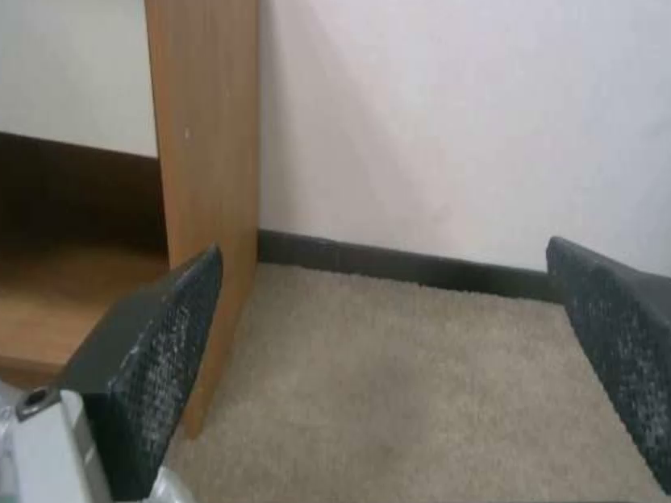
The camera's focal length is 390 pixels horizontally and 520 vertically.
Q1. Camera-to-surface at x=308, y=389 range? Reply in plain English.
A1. The z-distance from the camera to the surface at x=308, y=389 is 58.8 centimetres.

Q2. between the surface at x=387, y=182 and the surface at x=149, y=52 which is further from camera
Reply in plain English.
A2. Of the surface at x=387, y=182 and the surface at x=149, y=52, the one with the larger depth is the surface at x=387, y=182.

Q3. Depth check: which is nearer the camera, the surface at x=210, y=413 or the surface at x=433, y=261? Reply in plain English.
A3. The surface at x=210, y=413 and the surface at x=433, y=261 differ in depth, and the closer of them is the surface at x=210, y=413.

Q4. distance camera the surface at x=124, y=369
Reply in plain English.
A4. The range from the camera to the surface at x=124, y=369 is 7.7 centimetres.

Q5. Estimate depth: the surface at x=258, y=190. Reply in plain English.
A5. The camera sees the surface at x=258, y=190 at a depth of 74.2 centimetres.

